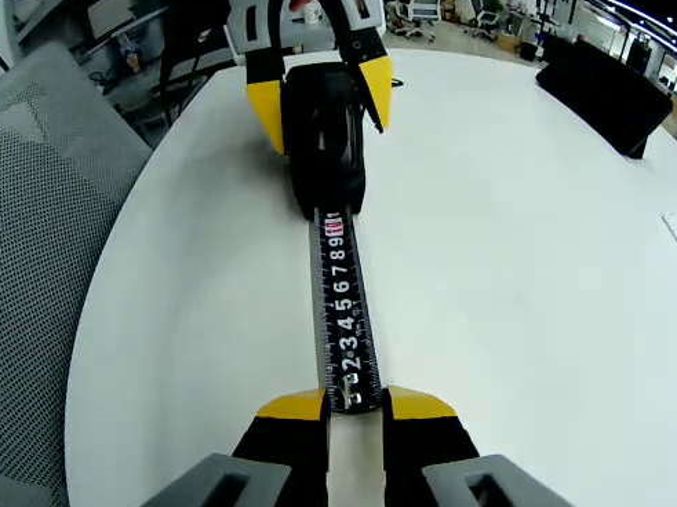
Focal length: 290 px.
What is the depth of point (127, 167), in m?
0.236
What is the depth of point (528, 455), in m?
0.097
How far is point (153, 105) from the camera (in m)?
1.099
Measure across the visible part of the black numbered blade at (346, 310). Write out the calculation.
Physical size ≈ 2.2 cm
Edge pixels: (322, 315), (367, 307)
Size in the image = sqrt((367 - 322)^2 + (315 - 307)^2) = 46 px
